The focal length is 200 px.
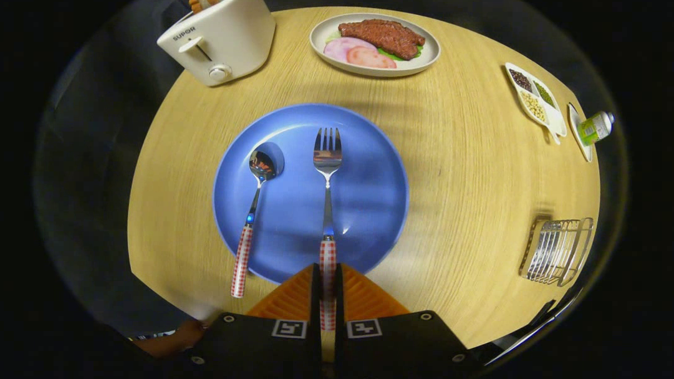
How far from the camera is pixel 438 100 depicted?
8.43 inches

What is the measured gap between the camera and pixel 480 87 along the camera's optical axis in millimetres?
209

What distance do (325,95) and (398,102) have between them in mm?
91

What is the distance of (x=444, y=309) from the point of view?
181 millimetres

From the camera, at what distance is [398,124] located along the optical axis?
21.7 centimetres

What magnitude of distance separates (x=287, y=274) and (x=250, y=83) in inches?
11.84

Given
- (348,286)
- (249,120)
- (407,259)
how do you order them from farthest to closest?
(249,120)
(407,259)
(348,286)

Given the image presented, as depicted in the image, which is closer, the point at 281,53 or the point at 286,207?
the point at 286,207

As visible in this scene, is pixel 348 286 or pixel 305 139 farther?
pixel 305 139

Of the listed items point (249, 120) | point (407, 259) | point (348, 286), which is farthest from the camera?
point (249, 120)

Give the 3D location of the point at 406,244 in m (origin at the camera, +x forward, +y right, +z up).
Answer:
(0.200, 0.073, -0.066)

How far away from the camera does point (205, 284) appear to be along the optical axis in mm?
214

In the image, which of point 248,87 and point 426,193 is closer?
point 426,193

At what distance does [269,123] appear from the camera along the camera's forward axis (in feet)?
0.676

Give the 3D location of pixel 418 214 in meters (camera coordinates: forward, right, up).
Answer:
(0.203, 0.086, -0.031)

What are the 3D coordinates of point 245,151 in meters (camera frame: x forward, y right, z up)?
(0.210, -0.103, 0.048)

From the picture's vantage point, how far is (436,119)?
21.2cm

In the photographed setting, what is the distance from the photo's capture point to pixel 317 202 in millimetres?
208

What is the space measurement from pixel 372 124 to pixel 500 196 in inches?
7.27

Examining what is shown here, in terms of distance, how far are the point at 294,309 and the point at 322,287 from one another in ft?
0.138

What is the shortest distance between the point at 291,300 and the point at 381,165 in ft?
0.518

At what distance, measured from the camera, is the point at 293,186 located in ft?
0.697

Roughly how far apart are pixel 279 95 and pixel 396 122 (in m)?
0.158
